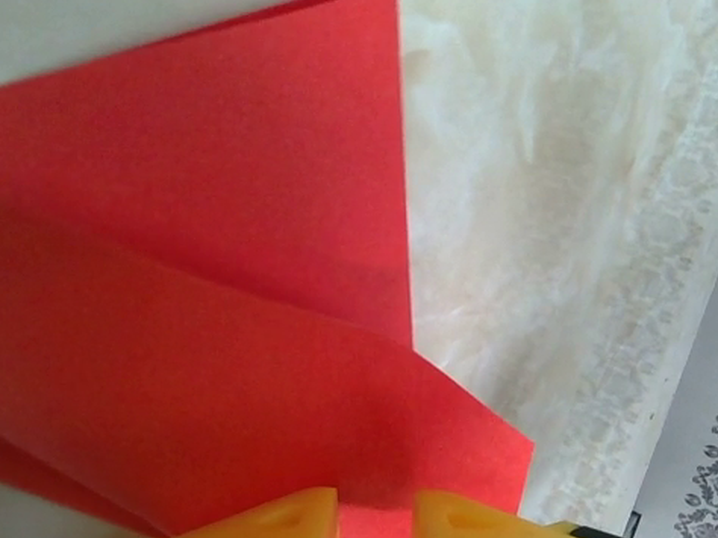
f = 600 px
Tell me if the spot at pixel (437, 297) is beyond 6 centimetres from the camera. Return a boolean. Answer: True
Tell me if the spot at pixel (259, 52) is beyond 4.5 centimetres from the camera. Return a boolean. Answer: True
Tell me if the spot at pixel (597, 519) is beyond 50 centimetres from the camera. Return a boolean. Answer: False
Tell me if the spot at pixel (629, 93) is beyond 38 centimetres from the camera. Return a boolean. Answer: False
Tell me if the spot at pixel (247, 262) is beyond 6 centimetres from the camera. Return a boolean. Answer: True
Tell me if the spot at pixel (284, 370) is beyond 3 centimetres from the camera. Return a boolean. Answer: True
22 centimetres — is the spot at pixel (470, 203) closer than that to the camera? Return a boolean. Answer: True
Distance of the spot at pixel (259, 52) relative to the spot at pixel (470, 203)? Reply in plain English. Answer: Somewhere around 6.4 centimetres.
